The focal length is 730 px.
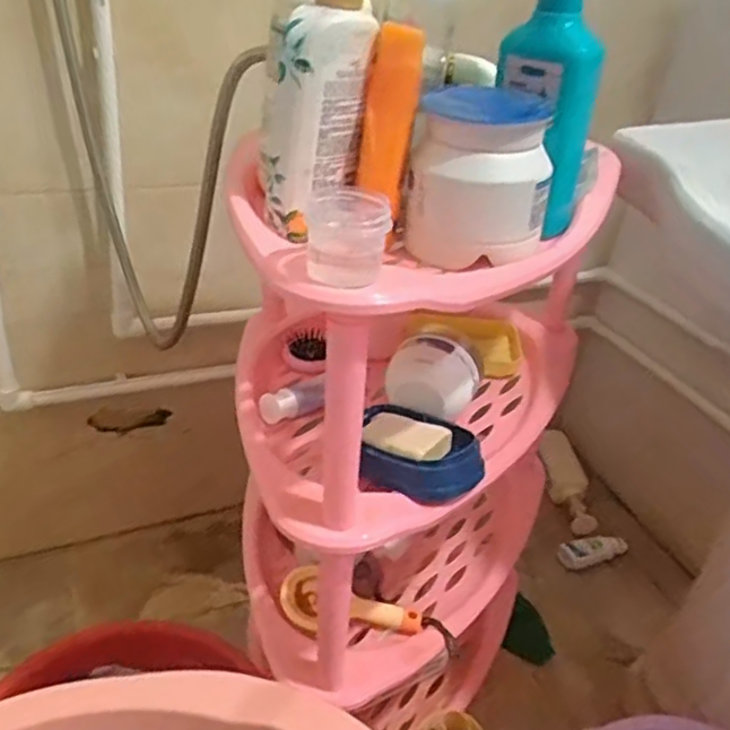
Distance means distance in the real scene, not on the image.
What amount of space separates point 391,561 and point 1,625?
600 mm

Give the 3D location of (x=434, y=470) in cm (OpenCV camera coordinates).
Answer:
(5.7, 8.7, 60.2)

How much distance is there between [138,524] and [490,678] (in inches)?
22.82

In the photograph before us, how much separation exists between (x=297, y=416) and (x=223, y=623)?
1.657 ft

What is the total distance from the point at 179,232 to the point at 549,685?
81.2 centimetres

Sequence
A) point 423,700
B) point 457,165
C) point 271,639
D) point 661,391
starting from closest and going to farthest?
1. point 457,165
2. point 271,639
3. point 423,700
4. point 661,391

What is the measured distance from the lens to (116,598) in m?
1.121

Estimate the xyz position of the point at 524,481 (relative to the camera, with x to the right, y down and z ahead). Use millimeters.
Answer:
(207, 152, 951)

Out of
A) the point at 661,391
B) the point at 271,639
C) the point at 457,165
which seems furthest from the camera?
the point at 661,391

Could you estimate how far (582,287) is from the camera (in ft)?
4.243

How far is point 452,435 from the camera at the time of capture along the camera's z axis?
0.663 m

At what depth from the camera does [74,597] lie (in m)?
1.086

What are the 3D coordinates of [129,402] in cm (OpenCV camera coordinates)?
(-34.3, 5.5, 107.0)

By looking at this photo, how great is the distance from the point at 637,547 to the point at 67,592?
94.3 centimetres

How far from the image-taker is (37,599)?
1.074 m

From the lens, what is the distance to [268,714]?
47.9 cm

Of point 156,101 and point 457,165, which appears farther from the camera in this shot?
point 156,101

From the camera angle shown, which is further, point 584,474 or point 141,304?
point 584,474

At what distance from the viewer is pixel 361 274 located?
1.520 ft

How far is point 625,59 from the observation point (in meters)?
1.008

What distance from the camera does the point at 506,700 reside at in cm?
103.6

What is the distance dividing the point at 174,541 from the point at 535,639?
0.578m
